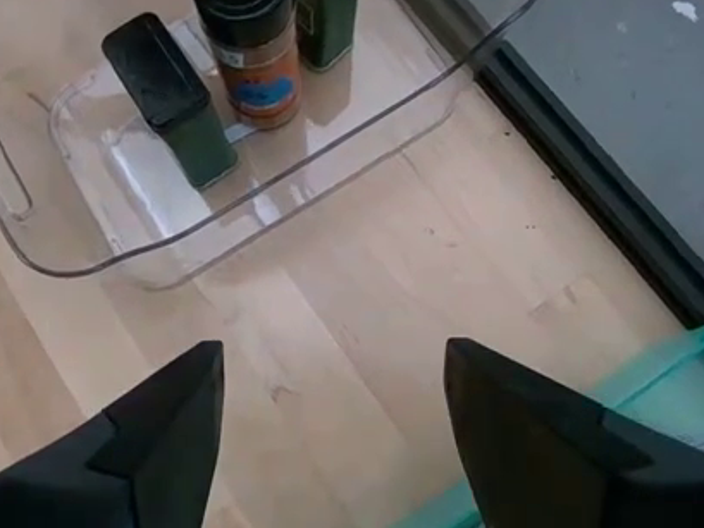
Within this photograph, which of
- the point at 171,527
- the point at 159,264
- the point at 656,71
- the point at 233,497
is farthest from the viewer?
the point at 656,71

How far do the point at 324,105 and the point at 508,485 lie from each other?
0.286 metres

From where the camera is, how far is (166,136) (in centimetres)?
24.8

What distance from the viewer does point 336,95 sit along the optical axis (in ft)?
1.112

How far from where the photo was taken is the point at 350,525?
0.292 metres

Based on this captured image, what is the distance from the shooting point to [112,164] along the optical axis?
326 mm

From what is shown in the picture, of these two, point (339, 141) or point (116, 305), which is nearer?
point (116, 305)

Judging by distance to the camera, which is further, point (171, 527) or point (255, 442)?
point (255, 442)

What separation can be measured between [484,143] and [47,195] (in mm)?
265

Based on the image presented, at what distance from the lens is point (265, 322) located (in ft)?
1.022

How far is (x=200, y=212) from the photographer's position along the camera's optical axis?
0.322 meters

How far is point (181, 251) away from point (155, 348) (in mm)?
58

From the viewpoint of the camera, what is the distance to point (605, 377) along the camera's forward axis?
313mm

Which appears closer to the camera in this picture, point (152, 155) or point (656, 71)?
point (152, 155)

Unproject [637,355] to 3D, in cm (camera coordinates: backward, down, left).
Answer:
(-31.5, 4.9, -15.0)

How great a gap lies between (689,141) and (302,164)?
1201 mm

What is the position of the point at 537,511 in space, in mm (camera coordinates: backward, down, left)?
(-78, 33, -25)

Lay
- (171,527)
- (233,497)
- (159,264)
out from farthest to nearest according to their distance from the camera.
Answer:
(159,264) > (233,497) > (171,527)

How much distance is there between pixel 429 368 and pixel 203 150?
167 mm

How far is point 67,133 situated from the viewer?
328mm

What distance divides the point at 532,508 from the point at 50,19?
397 millimetres

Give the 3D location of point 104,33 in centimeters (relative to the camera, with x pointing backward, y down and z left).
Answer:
(-34.3, -15.0, 16.1)

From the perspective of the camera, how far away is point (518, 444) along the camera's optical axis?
8.2cm
